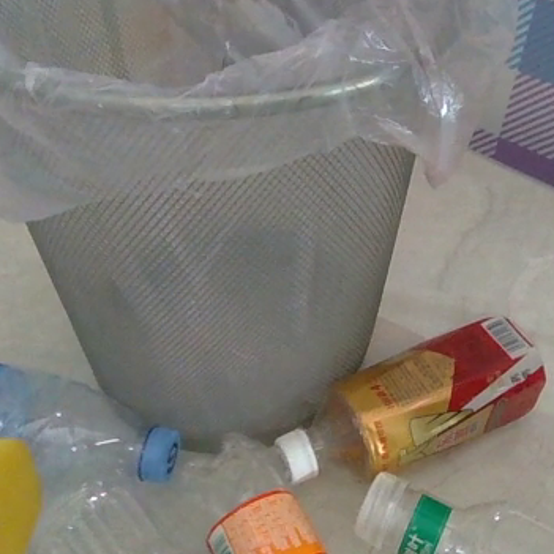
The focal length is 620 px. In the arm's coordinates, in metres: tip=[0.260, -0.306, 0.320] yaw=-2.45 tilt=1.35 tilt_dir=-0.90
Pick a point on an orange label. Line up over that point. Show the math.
Orange label: at (264, 545)
Spot straight below the gripper: below the picture
Error right in the picture: about -0.023 m
Error up in the picture: about 0.099 m
Picture right, in the arm's axes = (cos(yaw), sin(yaw)) = (cos(-2.45), sin(-2.45)) = (-0.770, -0.638)
Picture up, in the arm's axes = (-sin(yaw), cos(yaw)) = (0.638, -0.770)
Move = error right * picture right + error up * picture up = -0.023 * (-0.770, -0.638) + 0.099 * (0.638, -0.770) = (0.081, -0.062) m
Goal = tip + move = (0.260, -0.306) + (0.081, -0.062) = (0.341, -0.368) m
Distance to move = sqrt(0.081^2 + (-0.062)^2) = 0.102 m
Lined up before the move (within 0.02 m)? 0.102 >= 0.02, so no
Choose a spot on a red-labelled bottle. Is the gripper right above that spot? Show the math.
Red-labelled bottle: at (437, 395)
Spot straight below the gripper: below the picture
Error right in the picture: about 0.077 m
Error up in the picture: about 0.190 m
Picture right, in the arm's axes = (cos(yaw), sin(yaw)) = (cos(-2.45), sin(-2.45)) = (-0.770, -0.638)
Picture up, in the arm's axes = (-sin(yaw), cos(yaw)) = (0.638, -0.770)
Move = error right * picture right + error up * picture up = 0.077 * (-0.770, -0.638) + 0.190 * (0.638, -0.770) = (0.062, -0.195) m
Goal = tip + move = (0.260, -0.306) + (0.062, -0.195) = (0.322, -0.501) m
Distance to move = sqrt(0.062^2 + (-0.195)^2) = 0.205 m
Lined up (within 0.02 m)? 0.205 >= 0.02, so no
